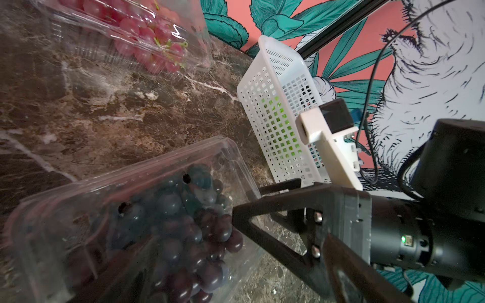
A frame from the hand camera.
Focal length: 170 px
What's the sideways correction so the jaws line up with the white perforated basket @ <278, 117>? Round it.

Right 7 cm.

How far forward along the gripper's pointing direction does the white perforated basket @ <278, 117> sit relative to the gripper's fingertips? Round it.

23 cm.

